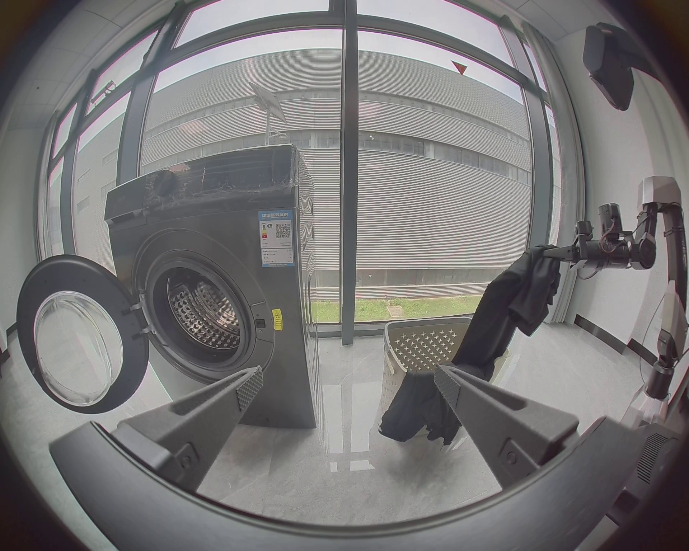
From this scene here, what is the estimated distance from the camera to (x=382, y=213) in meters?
0.98

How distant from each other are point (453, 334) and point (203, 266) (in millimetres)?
843

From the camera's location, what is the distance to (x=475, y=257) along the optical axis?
1.09m

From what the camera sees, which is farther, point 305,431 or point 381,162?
point 381,162

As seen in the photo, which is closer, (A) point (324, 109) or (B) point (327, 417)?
(B) point (327, 417)

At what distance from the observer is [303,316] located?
0.41 meters

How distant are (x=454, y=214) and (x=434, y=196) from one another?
0.17 metres

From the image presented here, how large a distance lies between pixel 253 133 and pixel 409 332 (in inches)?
48.62

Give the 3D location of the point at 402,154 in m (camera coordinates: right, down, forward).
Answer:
(0.318, -0.662, 0.884)

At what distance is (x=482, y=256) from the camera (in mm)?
1099

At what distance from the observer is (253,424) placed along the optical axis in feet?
1.72

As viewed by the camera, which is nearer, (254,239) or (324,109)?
(254,239)

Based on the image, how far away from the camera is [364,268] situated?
42.19 inches

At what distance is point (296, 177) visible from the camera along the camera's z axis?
0.33 meters

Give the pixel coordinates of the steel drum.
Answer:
[204, 312]

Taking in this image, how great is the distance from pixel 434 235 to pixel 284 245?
3.153 feet

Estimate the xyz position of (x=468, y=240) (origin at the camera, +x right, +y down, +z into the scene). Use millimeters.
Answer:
(805, -228, 1057)

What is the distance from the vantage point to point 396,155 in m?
0.89
